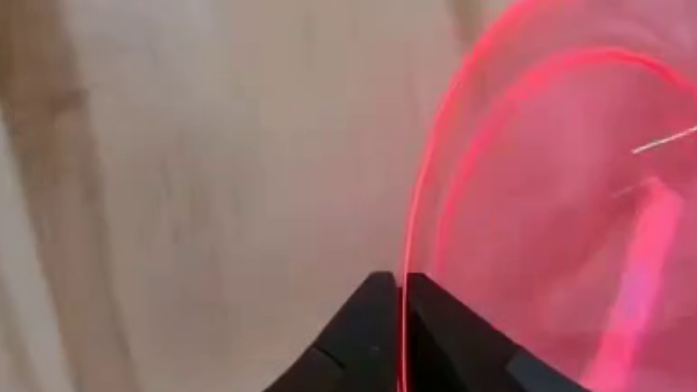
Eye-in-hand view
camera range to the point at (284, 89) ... 13.7 cm
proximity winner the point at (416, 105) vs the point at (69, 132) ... the point at (69, 132)
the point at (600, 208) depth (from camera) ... 15.8 cm
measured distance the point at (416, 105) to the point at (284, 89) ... 3.3 cm
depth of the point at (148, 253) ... 12.6 cm
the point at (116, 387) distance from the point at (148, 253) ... 2.9 cm
